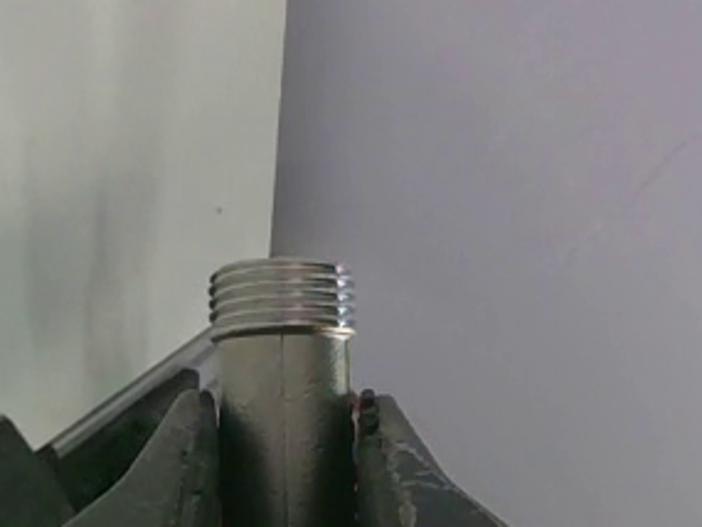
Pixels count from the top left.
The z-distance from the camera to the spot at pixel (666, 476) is 86.1 cm.
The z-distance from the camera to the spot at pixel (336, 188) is 88.4 cm.
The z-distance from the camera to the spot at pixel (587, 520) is 89.0 cm.
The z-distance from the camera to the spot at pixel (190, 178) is 68.8 cm.
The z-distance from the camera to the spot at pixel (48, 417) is 56.6 cm.
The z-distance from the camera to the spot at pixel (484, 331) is 87.7 cm.
